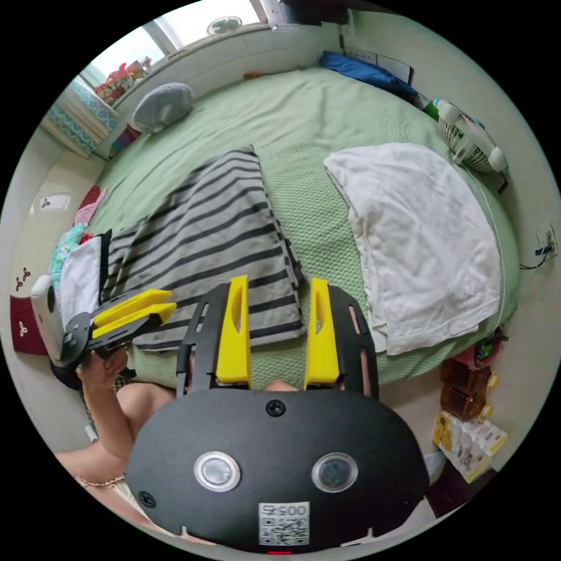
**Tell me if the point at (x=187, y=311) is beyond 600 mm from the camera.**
no

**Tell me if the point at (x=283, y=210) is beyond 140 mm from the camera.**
yes

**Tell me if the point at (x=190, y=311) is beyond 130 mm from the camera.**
yes

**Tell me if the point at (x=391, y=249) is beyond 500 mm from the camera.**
no

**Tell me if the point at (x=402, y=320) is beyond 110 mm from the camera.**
yes

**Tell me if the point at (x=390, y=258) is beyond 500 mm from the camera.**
no

